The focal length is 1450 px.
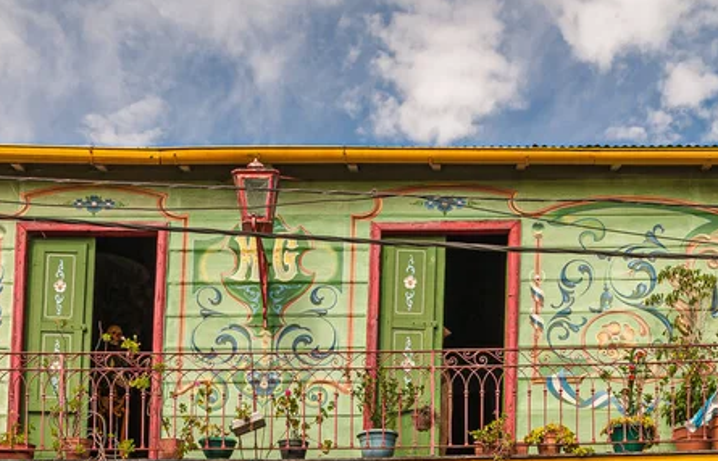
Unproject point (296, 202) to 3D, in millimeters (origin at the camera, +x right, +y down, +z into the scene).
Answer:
(-575, -258, 13272)

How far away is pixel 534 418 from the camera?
12671 millimetres

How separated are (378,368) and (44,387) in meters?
2.98

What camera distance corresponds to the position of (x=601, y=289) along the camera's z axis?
1294 cm

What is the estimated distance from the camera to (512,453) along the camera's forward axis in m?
11.8

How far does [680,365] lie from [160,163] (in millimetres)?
4873

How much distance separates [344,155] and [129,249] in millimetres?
4767

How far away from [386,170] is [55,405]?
3.64 m

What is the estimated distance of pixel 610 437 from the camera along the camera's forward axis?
12.2 meters

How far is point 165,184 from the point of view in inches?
483

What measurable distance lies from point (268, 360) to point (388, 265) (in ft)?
4.52

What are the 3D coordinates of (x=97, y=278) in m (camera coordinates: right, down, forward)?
(-3.08, 0.56, 17.06)

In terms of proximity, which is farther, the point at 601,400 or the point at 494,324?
the point at 494,324

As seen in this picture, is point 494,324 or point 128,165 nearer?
point 128,165

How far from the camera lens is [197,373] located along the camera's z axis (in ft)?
42.2

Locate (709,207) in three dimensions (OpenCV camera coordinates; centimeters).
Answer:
(310, -21, 1293)

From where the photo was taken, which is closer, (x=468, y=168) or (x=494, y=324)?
(x=468, y=168)

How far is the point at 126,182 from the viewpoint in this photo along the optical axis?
13249 mm

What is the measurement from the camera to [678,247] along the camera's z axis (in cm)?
1296

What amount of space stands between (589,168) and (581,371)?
1856 millimetres

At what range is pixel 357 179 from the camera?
13344 mm
